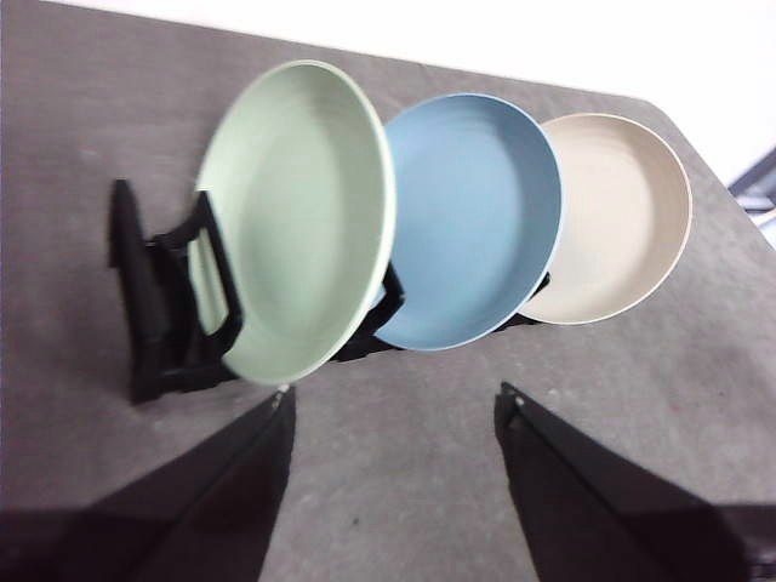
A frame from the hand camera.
What's the depth to the green plate at column 297, row 218? 37.5 cm
Looking at the gripper, is the green plate at column 297, row 218 off to its left or its right? left
